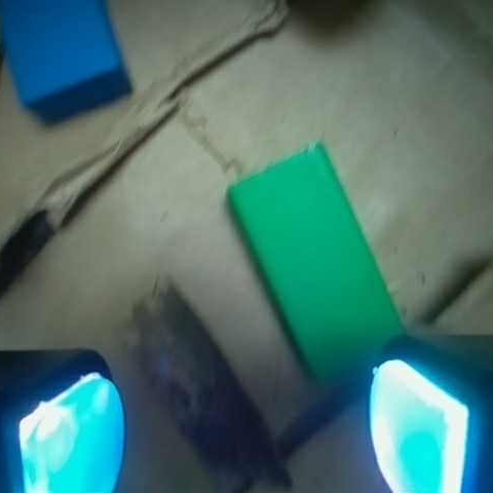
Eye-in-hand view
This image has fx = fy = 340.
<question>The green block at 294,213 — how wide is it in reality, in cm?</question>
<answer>3.0</answer>
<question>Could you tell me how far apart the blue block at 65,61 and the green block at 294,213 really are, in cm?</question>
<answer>7.4</answer>
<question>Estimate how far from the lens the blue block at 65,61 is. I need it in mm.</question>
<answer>86</answer>
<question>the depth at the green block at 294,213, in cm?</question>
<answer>9.2</answer>
